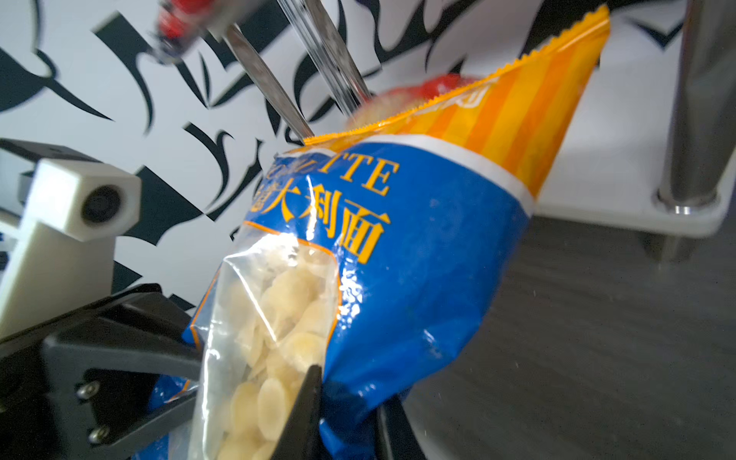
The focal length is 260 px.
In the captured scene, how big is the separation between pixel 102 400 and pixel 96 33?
1.917 ft

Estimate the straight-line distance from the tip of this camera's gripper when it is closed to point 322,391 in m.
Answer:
0.020

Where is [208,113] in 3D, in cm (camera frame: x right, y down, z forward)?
(-30.6, -24.0, 55.2)

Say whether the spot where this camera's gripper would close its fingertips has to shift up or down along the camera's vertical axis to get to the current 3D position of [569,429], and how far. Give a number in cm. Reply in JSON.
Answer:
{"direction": "down", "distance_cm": 9.1}

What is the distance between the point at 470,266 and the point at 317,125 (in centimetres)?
71.9

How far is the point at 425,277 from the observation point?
7.5 cm

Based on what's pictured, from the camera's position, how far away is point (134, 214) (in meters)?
0.147

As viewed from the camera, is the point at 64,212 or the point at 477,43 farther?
the point at 477,43

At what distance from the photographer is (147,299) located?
15.3 centimetres

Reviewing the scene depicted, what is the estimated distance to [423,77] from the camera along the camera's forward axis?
57.1 cm

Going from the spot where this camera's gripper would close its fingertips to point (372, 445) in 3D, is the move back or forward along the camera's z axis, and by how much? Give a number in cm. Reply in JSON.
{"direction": "back", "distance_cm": 3.4}

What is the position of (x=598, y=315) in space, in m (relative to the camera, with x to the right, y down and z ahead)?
(0.217, 0.068, 0.225)

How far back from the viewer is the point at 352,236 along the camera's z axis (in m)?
0.086

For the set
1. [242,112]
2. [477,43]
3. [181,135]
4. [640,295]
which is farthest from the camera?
[242,112]

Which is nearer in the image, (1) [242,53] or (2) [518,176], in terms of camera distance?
(2) [518,176]

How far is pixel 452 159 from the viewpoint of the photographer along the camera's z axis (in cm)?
8.1

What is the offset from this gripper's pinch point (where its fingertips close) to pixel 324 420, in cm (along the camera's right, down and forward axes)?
(-0.6, -0.5, -2.8)

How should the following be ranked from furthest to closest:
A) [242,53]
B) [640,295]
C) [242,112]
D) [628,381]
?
1. [242,112]
2. [242,53]
3. [640,295]
4. [628,381]

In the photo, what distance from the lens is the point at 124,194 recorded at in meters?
0.137

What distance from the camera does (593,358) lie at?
0.692ft

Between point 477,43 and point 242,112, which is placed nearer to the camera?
point 477,43

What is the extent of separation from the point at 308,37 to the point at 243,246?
70.0 centimetres

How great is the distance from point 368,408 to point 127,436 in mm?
129

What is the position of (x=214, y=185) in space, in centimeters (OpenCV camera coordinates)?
(-31.1, -9.9, 58.2)

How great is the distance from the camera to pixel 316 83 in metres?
0.697

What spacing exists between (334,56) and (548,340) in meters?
0.533

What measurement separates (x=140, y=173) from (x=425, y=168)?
23.85 inches
